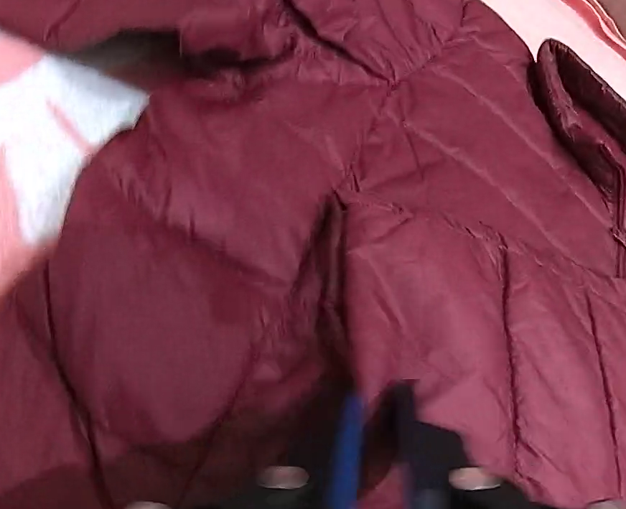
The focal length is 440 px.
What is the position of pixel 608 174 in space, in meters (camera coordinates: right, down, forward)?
(0.203, -0.059, 0.254)

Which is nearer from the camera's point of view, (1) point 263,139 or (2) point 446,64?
(1) point 263,139

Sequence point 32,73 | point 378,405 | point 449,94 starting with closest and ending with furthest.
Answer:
point 378,405
point 32,73
point 449,94

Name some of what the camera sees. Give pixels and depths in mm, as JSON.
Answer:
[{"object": "maroon quilted jacket", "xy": [452, 278], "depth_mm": 153}]

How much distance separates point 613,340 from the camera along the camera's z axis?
7.29 inches

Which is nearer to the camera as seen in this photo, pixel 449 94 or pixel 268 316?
pixel 268 316

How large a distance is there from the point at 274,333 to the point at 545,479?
0.114 metres

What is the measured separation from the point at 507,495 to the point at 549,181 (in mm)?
213

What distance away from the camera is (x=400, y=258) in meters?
0.148

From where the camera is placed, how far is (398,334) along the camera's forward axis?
5.36 inches

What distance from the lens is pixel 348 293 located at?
138 millimetres

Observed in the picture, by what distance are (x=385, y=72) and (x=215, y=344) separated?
15.6 centimetres

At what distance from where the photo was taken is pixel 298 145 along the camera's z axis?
16.4 centimetres

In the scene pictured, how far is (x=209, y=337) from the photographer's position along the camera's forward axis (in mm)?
125

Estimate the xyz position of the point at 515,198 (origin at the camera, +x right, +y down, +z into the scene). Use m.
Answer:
(0.103, -0.030, 0.208)

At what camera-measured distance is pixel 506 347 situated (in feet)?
0.497

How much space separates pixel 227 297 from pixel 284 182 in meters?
0.047

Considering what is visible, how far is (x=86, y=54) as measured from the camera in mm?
158
